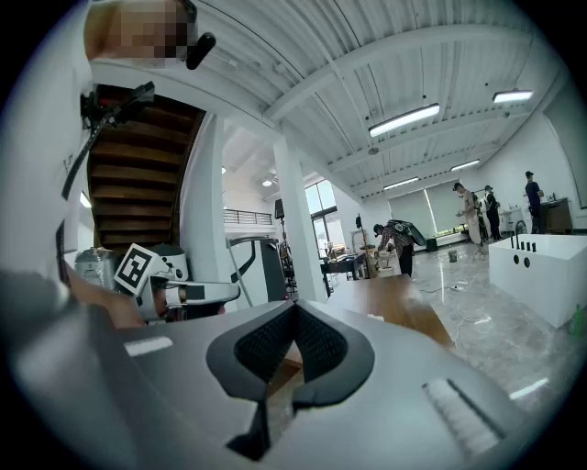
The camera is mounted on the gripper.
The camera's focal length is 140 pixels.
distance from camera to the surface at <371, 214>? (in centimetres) About 518.5 cm.
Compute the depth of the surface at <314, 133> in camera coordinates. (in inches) Roughly 80.1 in from the viewpoint.
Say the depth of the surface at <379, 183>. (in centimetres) Looks like 387.5 cm.
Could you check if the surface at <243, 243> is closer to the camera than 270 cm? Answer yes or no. Yes
